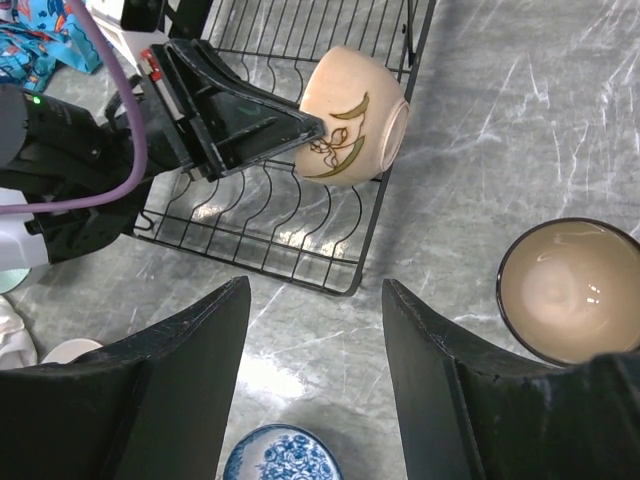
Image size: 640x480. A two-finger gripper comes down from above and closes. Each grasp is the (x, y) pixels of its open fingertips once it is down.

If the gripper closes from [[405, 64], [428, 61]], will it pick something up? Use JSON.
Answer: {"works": true}

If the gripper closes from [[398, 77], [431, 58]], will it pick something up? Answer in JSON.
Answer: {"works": true}

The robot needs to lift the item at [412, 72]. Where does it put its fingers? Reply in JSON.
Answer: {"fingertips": [[401, 63], [428, 65]]}

